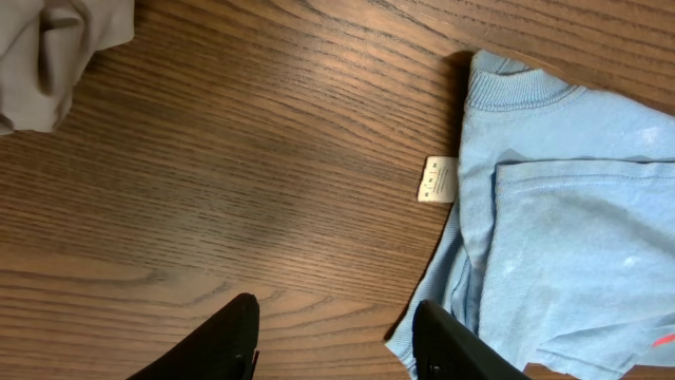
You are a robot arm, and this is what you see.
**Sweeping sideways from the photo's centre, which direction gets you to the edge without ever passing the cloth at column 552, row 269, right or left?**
Left

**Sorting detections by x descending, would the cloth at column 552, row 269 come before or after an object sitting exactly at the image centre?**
Before

